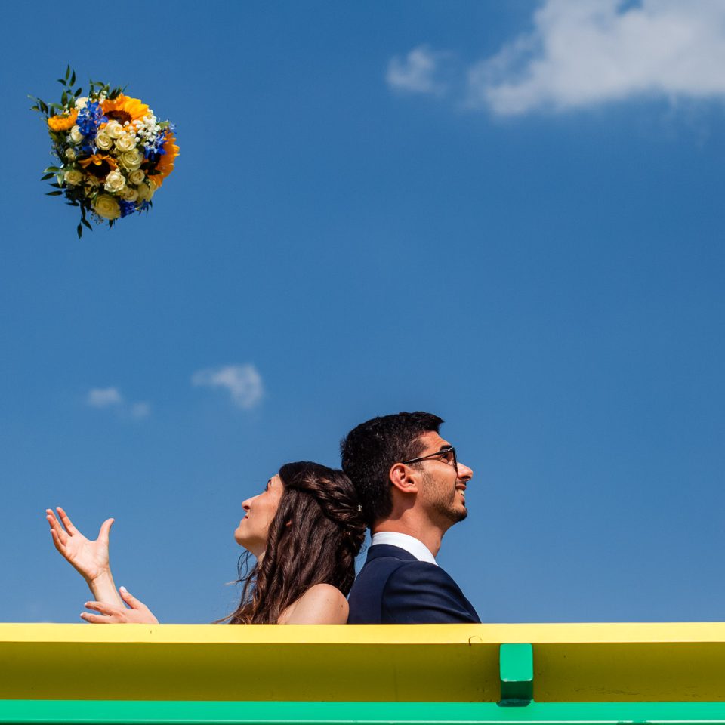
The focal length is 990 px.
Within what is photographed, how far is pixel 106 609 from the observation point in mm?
3400

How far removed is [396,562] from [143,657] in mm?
2027

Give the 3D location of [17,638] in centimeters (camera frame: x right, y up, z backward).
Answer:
(-75, -60, -215)

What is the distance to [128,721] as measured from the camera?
2082mm

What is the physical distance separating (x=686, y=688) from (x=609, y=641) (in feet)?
0.60

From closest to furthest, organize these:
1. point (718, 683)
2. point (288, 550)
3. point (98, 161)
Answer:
1. point (718, 683)
2. point (288, 550)
3. point (98, 161)

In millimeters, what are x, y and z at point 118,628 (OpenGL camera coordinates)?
(-537, -585, -2166)

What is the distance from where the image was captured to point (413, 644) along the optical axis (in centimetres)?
208

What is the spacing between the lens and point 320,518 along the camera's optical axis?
4.57 metres

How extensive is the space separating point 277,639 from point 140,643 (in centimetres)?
30

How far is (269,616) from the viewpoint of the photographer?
4.37 metres

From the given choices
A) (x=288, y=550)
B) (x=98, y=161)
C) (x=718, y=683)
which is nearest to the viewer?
(x=718, y=683)

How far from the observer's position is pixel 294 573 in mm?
4418

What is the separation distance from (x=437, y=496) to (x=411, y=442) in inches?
12.9

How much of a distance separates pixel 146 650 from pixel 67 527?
8.57 ft

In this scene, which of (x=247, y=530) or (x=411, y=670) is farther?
(x=247, y=530)

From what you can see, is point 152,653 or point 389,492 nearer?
point 152,653

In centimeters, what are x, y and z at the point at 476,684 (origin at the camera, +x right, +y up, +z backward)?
(24, -68, -207)

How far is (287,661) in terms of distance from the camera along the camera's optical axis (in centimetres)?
210

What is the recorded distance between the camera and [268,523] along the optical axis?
4598mm

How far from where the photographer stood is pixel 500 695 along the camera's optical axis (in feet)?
6.73

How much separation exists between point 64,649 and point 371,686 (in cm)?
68

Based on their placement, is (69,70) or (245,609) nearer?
(245,609)
